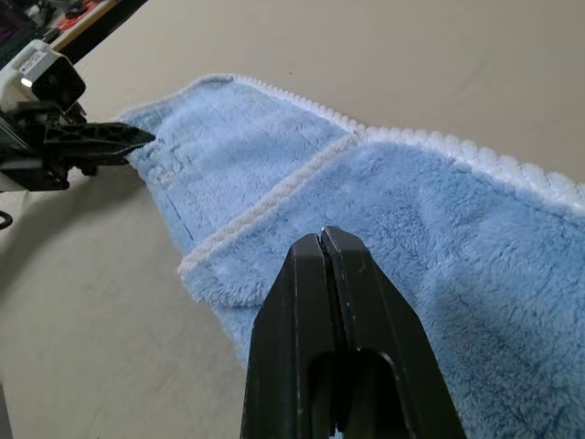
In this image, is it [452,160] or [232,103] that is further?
[232,103]

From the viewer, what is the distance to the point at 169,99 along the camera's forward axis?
11.77 inches

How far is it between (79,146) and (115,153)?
0.024 m

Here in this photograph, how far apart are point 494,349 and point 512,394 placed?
0.036ft

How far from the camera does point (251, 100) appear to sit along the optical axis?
23.7 centimetres

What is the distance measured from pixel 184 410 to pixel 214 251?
0.223 feet

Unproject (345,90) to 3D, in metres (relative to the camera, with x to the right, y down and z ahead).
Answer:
(0.034, -0.078, 0.216)

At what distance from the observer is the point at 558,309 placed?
0.091m

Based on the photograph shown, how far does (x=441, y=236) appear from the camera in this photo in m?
0.117

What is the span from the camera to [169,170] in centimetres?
23.6

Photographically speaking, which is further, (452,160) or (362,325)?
(452,160)

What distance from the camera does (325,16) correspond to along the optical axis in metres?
0.287

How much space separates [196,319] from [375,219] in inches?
3.75

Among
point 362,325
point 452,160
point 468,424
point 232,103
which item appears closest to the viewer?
point 362,325

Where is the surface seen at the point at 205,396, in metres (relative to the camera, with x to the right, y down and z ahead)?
(-0.035, 0.074, 0.150)

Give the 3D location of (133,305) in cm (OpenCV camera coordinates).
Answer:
(-8.6, 4.8, 19.9)

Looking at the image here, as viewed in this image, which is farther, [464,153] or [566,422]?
[464,153]

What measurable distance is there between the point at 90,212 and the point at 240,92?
0.146 m

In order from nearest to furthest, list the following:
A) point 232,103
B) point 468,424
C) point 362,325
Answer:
point 362,325
point 468,424
point 232,103

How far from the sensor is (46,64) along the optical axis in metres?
0.257

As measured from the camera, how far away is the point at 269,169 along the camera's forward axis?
0.599 ft

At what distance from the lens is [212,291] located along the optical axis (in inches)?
5.96

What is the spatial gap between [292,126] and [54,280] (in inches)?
7.74
